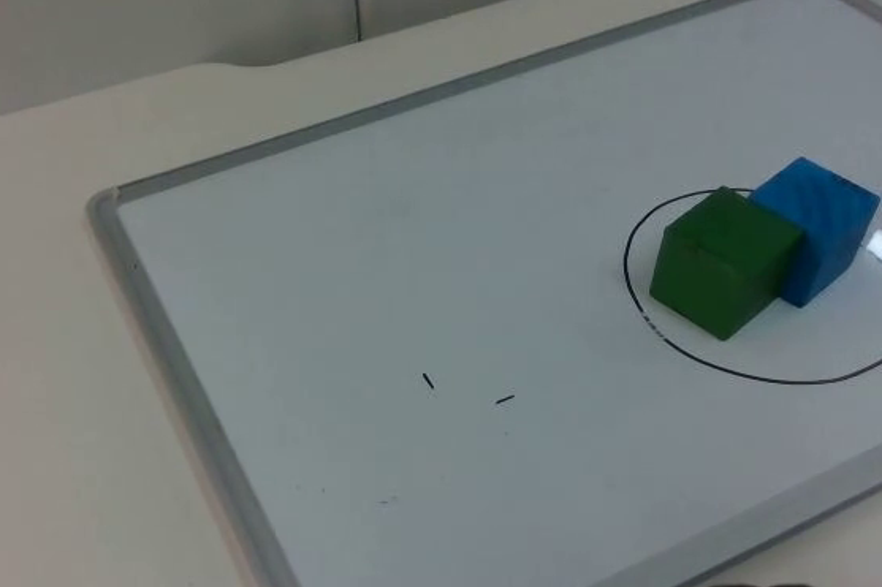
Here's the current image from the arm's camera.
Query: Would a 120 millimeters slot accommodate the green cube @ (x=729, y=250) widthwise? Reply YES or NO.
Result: YES
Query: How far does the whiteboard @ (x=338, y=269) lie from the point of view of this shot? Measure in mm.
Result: approximately 567 millimeters
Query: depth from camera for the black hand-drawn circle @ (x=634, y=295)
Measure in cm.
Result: approximately 54.0 centimeters
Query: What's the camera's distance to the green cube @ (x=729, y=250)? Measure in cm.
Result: approximately 48.6 centimeters
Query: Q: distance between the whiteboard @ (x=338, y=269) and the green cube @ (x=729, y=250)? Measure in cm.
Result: approximately 21.4 centimeters
